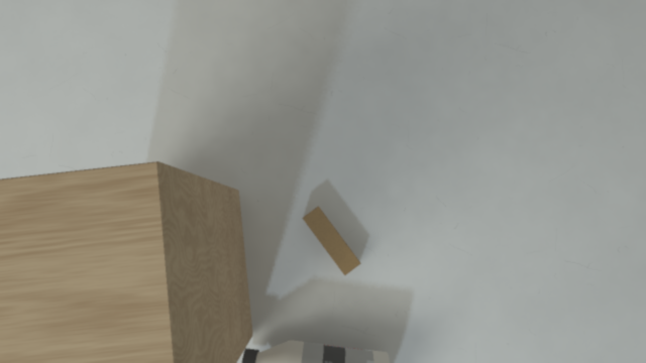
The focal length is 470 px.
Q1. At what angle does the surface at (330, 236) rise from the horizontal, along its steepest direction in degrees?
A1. 0°

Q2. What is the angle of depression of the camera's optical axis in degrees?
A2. 85°

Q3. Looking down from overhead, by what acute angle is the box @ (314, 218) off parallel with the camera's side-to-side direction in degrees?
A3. 53°

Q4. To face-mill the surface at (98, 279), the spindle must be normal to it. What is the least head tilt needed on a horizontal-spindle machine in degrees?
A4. 90°

